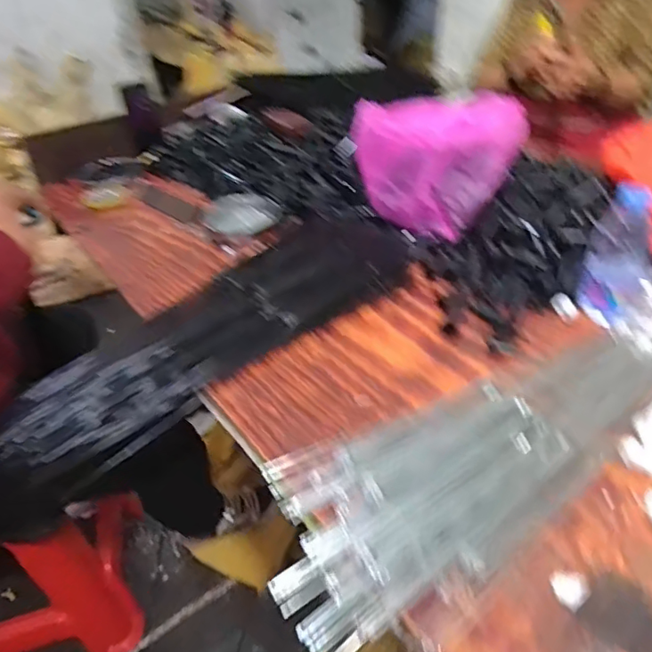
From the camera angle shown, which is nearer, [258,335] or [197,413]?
[258,335]

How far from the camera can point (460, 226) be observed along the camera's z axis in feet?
2.714

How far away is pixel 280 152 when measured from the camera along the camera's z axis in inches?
42.61

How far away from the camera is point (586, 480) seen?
1.604 ft

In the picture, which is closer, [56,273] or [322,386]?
[322,386]

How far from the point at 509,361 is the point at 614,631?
295mm

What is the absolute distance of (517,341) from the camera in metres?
0.673

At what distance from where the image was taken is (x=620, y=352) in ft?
1.987

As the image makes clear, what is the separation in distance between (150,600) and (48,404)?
79.9cm

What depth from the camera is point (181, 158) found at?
3.787ft

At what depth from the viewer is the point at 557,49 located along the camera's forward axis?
1158 millimetres

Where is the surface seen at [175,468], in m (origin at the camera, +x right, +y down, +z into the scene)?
(-0.249, 0.237, 0.909)

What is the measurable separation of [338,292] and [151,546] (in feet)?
2.993

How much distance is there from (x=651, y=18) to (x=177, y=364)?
53.64 inches

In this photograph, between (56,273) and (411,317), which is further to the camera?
(56,273)

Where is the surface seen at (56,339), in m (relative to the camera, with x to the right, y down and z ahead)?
(-0.702, 0.036, 1.430)

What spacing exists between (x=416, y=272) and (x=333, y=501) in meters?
0.403

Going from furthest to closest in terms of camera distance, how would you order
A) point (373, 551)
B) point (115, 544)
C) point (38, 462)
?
point (115, 544)
point (38, 462)
point (373, 551)

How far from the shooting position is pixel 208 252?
2.803 ft

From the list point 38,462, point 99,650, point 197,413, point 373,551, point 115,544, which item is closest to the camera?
point 373,551

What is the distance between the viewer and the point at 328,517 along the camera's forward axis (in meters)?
0.483

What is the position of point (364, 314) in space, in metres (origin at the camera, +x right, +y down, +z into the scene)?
(0.052, -0.015, 0.736)

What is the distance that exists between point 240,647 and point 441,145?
101.5 cm
